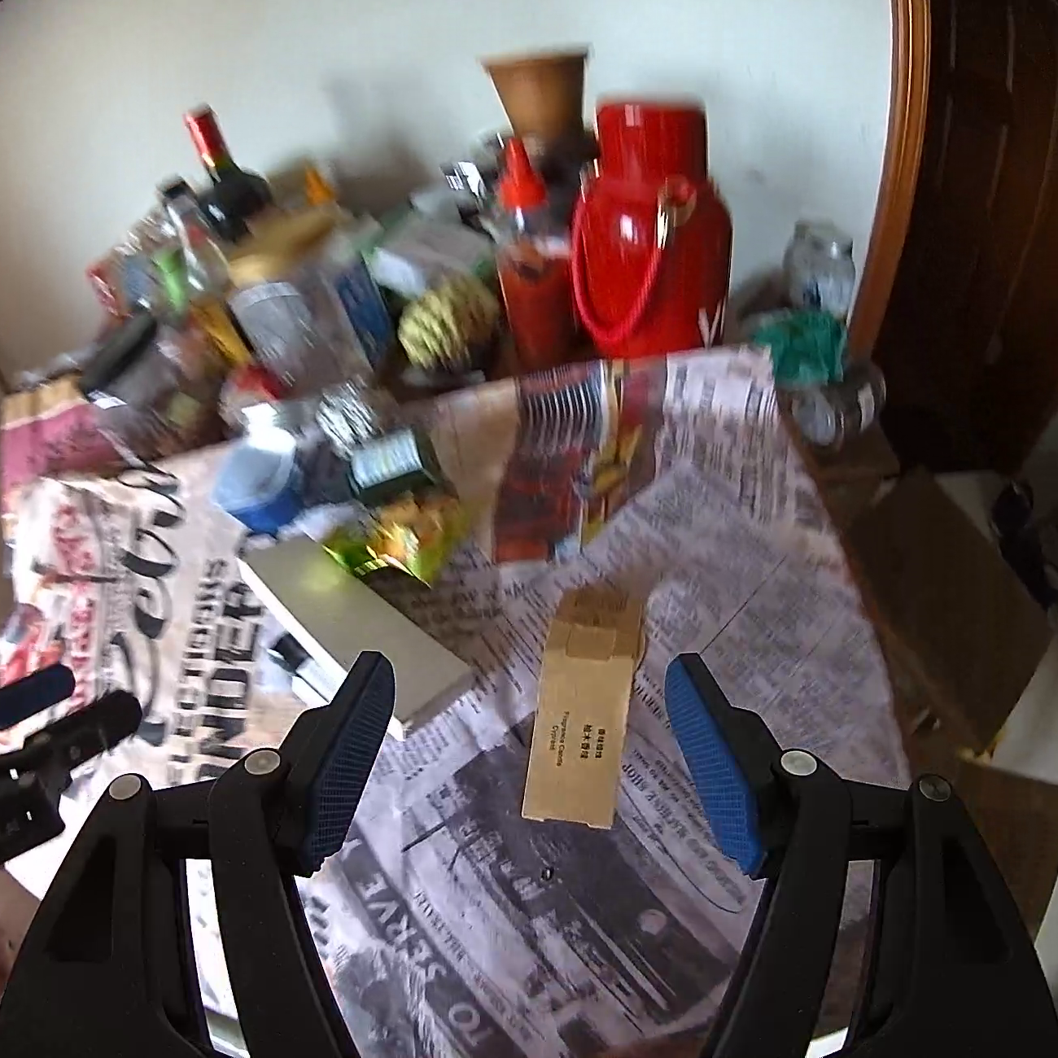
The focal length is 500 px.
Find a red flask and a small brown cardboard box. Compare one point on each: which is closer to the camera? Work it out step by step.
Red flask: at (649, 236), depth ≈ 23.8 cm
Small brown cardboard box: at (582, 717), depth ≈ 19.8 cm
Comparison: 19.8 < 23.8
Closer: small brown cardboard box
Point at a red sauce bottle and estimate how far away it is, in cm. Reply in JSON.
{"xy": [532, 268], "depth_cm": 31.3}
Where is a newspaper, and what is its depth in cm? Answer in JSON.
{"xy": [703, 571], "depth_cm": 25.8}
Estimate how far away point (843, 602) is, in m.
0.231
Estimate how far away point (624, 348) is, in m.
0.303
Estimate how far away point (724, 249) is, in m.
0.251
